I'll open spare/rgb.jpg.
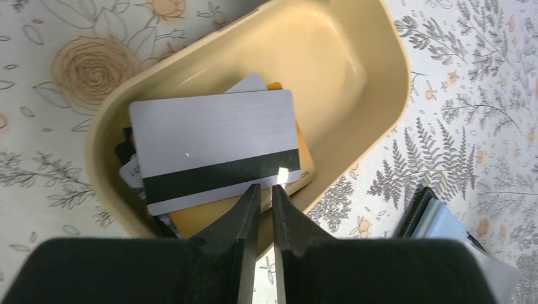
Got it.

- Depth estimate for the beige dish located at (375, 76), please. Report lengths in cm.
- Approx. 19.8 centimeters.
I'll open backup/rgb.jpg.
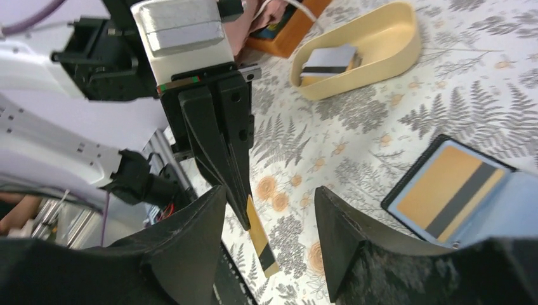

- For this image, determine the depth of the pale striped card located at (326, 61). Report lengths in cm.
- Approx. 42.6 centimeters.
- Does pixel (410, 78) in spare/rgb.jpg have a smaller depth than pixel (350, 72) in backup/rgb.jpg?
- Yep.
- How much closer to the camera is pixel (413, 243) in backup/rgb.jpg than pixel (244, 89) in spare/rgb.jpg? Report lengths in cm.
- 7.3 centimeters.
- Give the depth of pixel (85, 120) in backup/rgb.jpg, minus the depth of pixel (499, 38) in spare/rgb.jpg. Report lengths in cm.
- 41.4 centimeters.
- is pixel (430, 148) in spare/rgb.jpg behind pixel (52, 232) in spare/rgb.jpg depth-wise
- Yep.
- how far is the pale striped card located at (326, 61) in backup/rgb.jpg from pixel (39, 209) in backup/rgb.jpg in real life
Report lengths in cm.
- Approx. 138.1 centimeters.
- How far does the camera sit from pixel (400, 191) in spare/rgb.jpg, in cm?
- Approx. 24.2 centimeters.
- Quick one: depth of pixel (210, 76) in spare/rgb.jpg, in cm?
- Approx. 16.0 centimeters.
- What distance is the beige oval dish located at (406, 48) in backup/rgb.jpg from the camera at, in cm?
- Approx. 33.0 centimeters.
